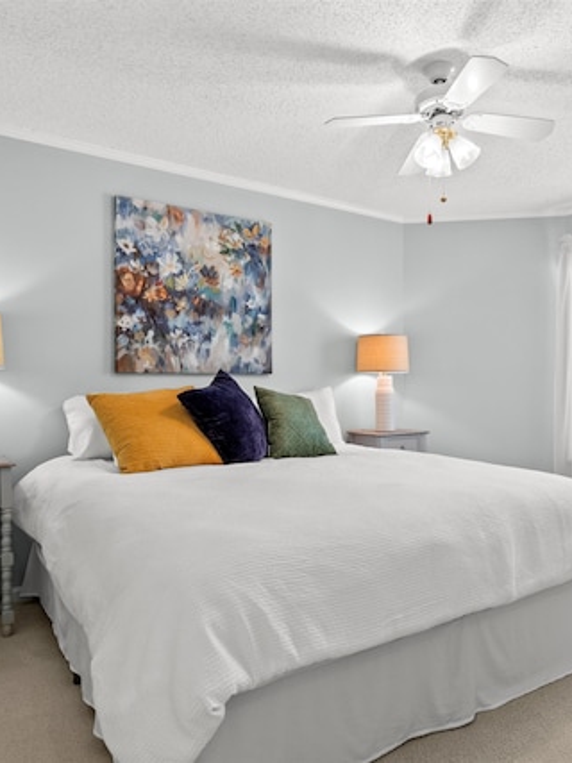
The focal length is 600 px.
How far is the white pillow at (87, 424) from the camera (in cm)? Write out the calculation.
Edges: (82, 395), (91, 459)
True size: about 34.3 cm
Size in pixels = sqrt((91 - 82)^2 + (459 - 395)^2) = 65 px
Distance = focal length * true size / size in pixels = 600 * 34.3 / 65 = 316.6 cm
